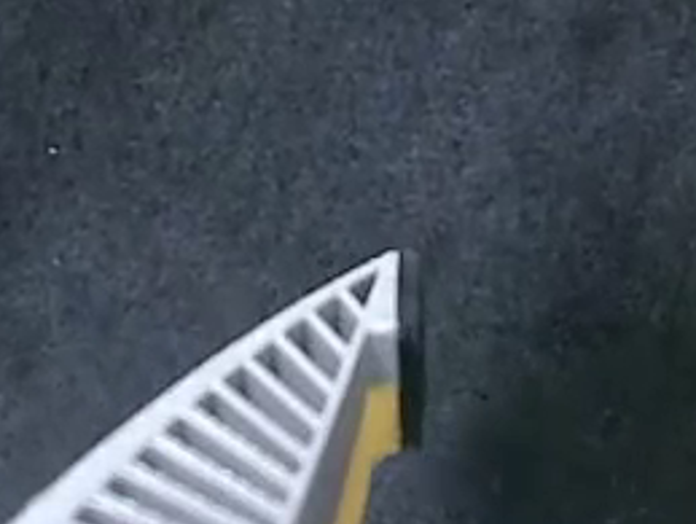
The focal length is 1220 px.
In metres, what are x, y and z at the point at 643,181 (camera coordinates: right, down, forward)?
(0.037, -0.010, 0.150)

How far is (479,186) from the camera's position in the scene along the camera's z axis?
15.3 centimetres

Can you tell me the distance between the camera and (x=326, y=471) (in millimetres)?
105

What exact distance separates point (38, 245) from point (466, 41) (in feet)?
0.199

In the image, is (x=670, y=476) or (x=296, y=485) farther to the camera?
(x=670, y=476)

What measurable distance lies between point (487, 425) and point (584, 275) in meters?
0.022

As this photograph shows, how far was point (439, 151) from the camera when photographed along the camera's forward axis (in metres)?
0.154

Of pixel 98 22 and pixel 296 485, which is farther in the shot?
pixel 98 22

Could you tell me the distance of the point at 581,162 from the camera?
151mm

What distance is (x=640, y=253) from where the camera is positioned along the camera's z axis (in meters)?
0.150

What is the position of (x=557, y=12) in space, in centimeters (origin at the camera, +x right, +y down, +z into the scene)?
(2.6, -3.1, 15.1)

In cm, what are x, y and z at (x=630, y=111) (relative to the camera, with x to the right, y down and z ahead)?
(3.5, -1.9, 15.0)

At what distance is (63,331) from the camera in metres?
0.162

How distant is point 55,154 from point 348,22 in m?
0.041

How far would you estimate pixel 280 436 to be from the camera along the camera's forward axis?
10.7 cm

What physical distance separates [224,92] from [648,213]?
56 millimetres

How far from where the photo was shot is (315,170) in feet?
0.514

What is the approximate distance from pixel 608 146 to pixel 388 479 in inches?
1.94

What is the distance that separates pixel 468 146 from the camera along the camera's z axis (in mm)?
153

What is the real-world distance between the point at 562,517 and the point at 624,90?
53 mm

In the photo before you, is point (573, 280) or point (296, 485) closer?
point (296, 485)
